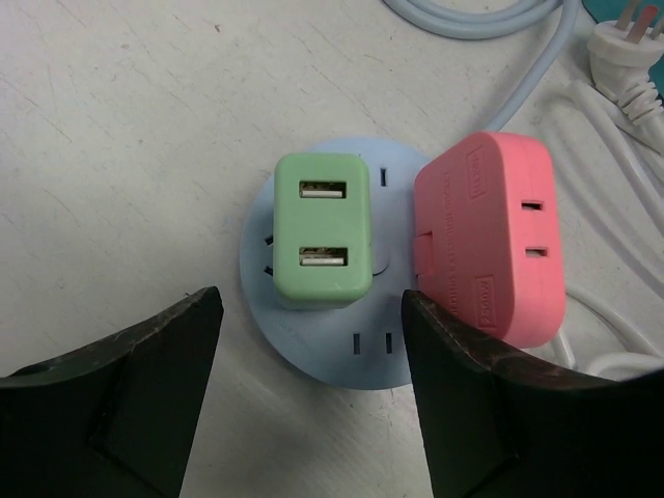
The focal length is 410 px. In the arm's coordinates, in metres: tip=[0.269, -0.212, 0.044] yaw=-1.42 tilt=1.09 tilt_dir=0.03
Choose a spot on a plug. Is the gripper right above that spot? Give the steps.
Plug: at (324, 259)
Going straight down, the gripper lands at: (309, 298)
Offset right in the picture ~ -0.004 m
Offset up in the picture ~ 0.006 m
Picture right, in the arm's axes = (cos(yaw), sin(yaw)) = (cos(-1.42), sin(-1.42)) = (0.150, -0.989)
Picture up, in the arm's axes = (-sin(yaw), cos(yaw)) = (0.989, 0.150)
Move = offset right * picture right + offset up * picture up = -0.004 * (0.150, -0.989) + 0.006 * (0.989, 0.150) = (0.005, 0.005) m
Target = tip + move = (0.269, -0.212) + (0.005, 0.005) = (0.274, -0.207) m
Length of the move = sqrt(0.005**2 + 0.005**2) = 0.007 m
Lined up (within 0.02 m)? 0.007 < 0.02, so yes
